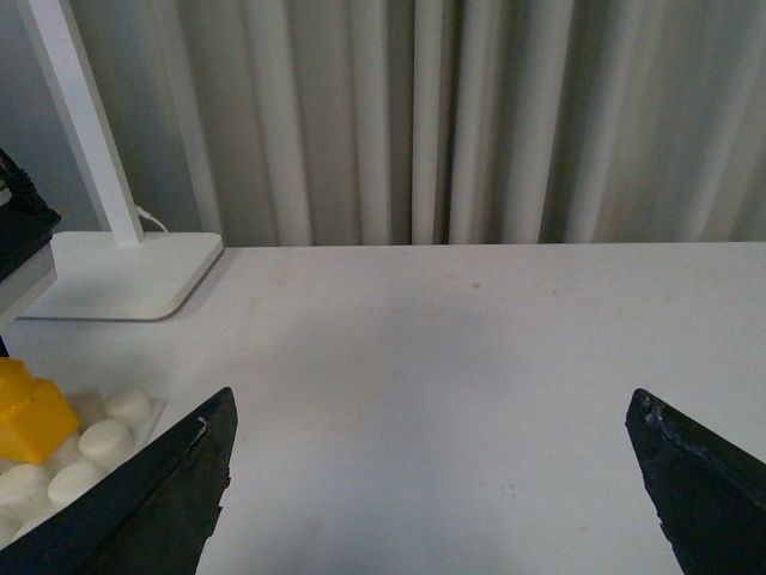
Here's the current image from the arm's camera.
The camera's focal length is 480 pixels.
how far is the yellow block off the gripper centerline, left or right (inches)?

left by 8.2 inches

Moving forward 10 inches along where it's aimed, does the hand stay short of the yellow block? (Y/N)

N

